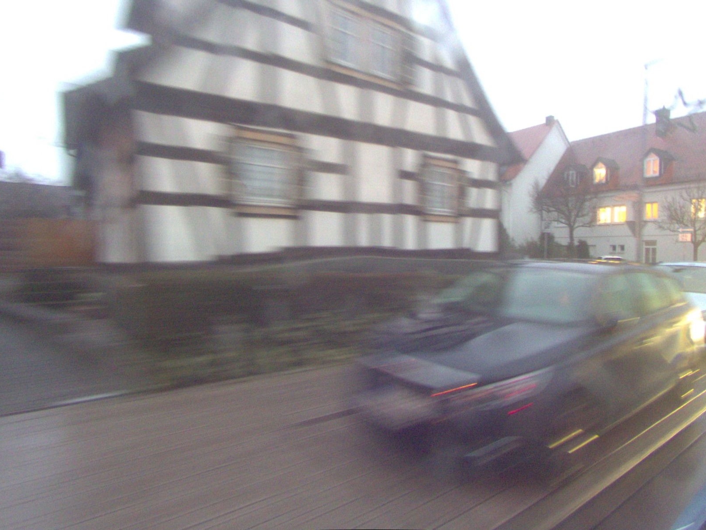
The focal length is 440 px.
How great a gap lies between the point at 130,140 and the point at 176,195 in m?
0.92

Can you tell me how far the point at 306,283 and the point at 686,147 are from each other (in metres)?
34.9

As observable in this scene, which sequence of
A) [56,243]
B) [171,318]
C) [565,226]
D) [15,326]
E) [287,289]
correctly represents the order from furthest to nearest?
[565,226], [56,243], [15,326], [287,289], [171,318]

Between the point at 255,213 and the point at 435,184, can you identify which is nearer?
the point at 255,213

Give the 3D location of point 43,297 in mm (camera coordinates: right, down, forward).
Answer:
(-6010, 595, 8819)

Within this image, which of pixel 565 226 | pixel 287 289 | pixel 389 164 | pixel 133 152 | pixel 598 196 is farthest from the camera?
pixel 565 226

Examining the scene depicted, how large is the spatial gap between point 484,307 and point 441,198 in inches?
242

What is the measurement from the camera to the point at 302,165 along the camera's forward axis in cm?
768

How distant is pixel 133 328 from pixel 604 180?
32.0 m

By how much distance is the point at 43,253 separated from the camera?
935cm

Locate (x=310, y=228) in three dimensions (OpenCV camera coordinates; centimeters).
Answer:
(-75, -64, 793)

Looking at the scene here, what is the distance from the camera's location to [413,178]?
29.9 ft

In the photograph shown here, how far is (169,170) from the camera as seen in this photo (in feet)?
21.8

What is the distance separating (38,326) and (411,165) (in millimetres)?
6896

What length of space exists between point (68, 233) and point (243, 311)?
22.0 feet

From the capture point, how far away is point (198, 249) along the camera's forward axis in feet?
22.7

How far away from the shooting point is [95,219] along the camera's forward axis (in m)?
9.86

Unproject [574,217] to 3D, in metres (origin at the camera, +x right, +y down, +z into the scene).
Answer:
(15.29, -3.11, 29.50)

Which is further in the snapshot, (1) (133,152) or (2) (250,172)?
(2) (250,172)

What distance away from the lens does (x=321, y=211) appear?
26.2ft

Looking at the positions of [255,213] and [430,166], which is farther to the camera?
[430,166]

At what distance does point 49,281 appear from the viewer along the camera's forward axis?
913 centimetres

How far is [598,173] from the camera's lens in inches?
1318
